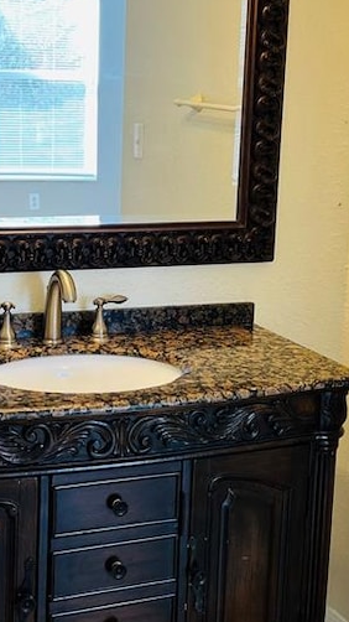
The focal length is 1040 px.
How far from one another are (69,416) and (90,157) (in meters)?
0.70

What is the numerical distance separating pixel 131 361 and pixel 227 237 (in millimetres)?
426

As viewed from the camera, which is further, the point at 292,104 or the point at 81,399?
the point at 292,104

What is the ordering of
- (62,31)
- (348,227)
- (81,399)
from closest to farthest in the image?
(81,399)
(62,31)
(348,227)

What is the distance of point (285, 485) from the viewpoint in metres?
2.12

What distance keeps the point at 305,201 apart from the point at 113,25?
0.64 m

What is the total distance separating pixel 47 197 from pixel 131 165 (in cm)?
21

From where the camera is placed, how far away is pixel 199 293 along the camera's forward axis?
8.08ft

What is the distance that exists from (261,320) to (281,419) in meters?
0.53

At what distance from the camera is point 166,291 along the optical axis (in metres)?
2.42

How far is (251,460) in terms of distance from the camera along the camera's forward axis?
2.06m

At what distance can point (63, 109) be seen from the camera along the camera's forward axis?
7.36ft

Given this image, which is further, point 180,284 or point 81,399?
point 180,284

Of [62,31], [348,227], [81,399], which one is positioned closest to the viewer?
[81,399]

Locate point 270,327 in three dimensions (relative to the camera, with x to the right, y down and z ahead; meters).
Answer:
(0.23, 0.04, 2.57)

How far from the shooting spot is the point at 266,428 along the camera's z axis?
2.05 metres

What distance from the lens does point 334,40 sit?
98.1 inches

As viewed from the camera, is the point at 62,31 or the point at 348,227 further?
the point at 348,227

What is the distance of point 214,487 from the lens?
6.68 ft

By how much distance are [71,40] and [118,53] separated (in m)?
0.11

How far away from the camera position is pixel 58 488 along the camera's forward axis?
1.90m

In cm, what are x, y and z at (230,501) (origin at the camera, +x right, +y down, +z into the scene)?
(11, 37, 206)

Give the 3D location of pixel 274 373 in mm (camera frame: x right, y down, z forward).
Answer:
(198, 124, 2086)
